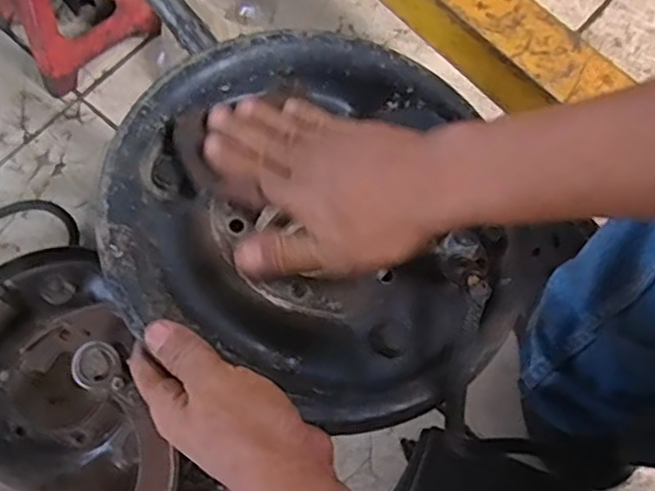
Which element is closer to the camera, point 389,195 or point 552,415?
point 389,195

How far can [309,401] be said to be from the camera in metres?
0.39

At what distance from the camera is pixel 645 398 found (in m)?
0.55

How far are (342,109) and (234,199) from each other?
12.1 centimetres

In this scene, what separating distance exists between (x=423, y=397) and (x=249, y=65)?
250 mm

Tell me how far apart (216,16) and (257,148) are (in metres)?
0.49

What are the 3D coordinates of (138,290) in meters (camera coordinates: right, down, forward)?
(-0.109, 0.026, 0.396)

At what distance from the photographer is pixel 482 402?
0.68 meters

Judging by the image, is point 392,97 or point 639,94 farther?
point 392,97

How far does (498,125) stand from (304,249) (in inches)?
4.92

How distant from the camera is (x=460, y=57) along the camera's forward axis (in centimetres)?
68.9

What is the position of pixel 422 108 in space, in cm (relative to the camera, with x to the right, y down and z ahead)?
(6.7, -9.8, 49.1)

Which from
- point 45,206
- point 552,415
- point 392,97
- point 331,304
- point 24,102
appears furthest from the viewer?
point 24,102

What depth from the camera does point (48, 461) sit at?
2.138 ft

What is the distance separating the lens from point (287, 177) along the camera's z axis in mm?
418

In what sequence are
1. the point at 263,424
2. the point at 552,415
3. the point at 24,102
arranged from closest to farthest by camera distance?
1. the point at 263,424
2. the point at 552,415
3. the point at 24,102

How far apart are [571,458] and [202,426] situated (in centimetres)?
38.0

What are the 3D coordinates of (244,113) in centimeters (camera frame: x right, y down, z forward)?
(-5.5, -8.7, 45.1)

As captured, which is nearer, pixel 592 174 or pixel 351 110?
pixel 592 174

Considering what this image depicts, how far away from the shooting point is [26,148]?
2.690 feet

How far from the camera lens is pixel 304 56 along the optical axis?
48.5 cm

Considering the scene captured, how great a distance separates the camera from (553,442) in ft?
1.98

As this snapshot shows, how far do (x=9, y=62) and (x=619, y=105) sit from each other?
0.78m
